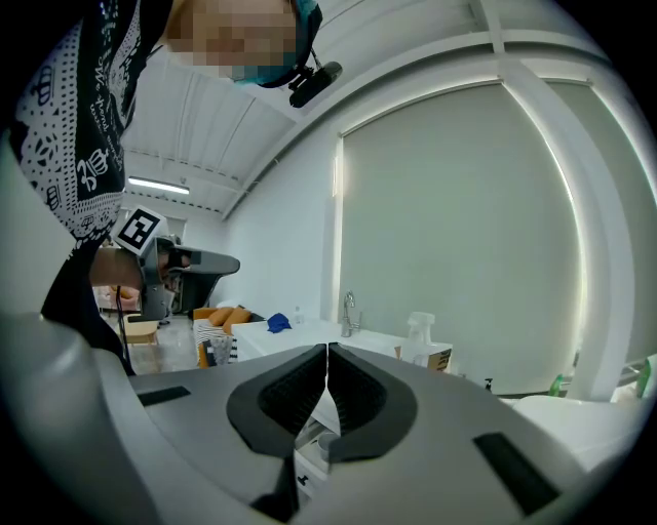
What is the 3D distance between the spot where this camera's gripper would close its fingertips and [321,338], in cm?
79.5

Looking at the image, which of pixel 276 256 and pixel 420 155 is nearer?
pixel 420 155

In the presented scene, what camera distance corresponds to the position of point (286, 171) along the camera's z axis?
1704 mm

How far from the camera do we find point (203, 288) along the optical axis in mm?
218

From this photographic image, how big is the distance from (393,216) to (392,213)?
2.4 centimetres

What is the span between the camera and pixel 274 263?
1563 millimetres

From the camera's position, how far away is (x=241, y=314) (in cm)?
173.8

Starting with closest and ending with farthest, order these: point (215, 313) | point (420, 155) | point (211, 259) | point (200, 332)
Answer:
point (211, 259) < point (420, 155) < point (200, 332) < point (215, 313)

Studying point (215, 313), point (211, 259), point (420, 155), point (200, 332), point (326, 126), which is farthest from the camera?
point (215, 313)

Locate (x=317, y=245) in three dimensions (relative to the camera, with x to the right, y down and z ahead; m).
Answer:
(-0.075, -0.160, 1.145)

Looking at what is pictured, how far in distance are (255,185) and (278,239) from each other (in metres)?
1.708

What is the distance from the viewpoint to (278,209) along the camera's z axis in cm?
166.6

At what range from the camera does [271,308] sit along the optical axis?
1512mm

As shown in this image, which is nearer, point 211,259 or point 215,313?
point 211,259

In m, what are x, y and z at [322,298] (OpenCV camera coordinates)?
(-0.034, 0.227, 1.066)

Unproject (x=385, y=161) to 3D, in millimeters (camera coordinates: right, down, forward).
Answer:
(445, -813, 1006)

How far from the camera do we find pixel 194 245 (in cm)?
329.1

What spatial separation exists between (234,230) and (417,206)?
3332 mm

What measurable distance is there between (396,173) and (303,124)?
125.1 centimetres

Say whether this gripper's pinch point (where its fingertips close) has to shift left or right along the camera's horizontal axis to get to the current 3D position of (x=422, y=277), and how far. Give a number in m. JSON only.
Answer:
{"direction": "right", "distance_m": 0.550}

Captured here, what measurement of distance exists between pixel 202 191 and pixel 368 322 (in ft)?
13.416

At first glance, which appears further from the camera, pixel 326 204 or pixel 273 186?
pixel 273 186

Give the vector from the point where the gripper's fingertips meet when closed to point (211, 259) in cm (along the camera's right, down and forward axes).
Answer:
(-17.4, -6.4, 10.1)

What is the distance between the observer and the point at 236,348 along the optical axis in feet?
3.582

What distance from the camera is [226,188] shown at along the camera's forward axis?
245.8 centimetres

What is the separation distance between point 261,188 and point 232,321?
2.042m

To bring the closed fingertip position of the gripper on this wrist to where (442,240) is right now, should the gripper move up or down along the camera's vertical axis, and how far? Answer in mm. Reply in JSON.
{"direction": "up", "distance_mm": 201}
